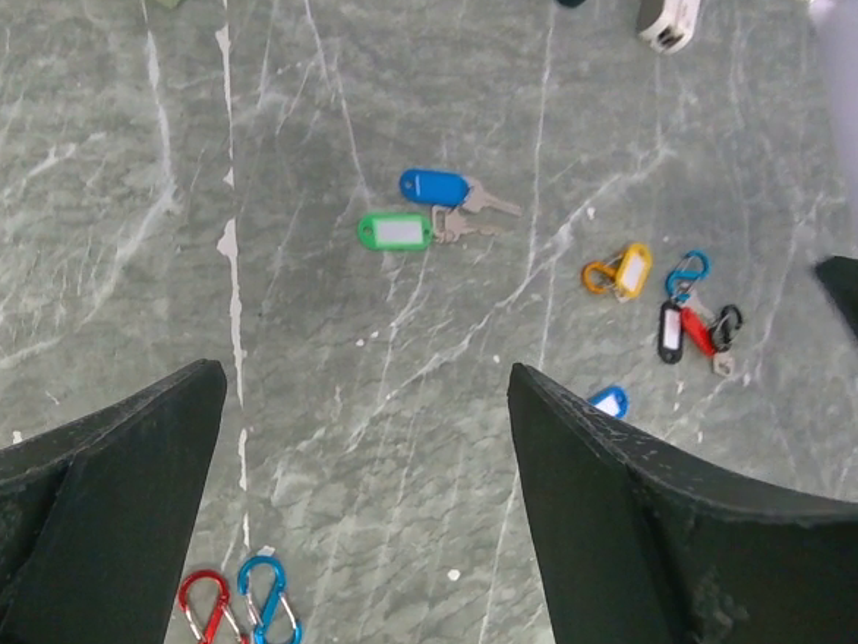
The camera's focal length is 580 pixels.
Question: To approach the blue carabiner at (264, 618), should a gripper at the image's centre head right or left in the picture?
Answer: left

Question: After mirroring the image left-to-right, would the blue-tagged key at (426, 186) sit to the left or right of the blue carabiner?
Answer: left

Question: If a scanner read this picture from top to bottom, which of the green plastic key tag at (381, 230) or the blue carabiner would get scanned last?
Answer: the blue carabiner

